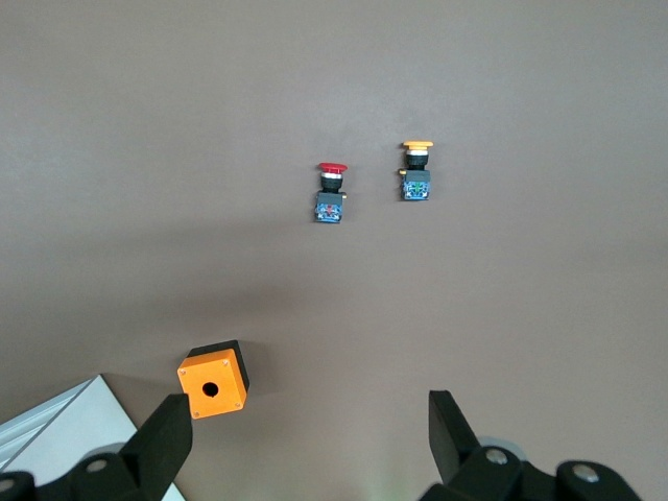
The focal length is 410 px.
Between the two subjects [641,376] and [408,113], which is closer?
[408,113]

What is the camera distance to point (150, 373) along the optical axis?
59.6 cm

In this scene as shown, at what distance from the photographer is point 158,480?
4.82 inches

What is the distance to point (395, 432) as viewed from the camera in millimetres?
636

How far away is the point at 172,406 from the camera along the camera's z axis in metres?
0.137

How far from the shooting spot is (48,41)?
0.499 m

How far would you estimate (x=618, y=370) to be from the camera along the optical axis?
63.0 centimetres

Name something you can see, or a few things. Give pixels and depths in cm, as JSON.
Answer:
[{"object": "red button", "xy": [331, 188], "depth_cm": 53.2}]

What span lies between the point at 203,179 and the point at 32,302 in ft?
0.992

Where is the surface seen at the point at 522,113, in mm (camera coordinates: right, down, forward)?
(251, -188, 542)

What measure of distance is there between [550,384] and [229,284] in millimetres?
519

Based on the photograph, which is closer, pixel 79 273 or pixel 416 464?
pixel 79 273

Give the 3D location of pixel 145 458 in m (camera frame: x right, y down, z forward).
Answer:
(-0.055, 0.059, 0.115)

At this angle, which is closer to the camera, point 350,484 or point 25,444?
point 25,444

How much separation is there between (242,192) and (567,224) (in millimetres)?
462

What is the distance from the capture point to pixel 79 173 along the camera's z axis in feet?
1.749

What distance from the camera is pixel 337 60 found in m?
0.518

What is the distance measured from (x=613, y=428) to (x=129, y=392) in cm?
76.6
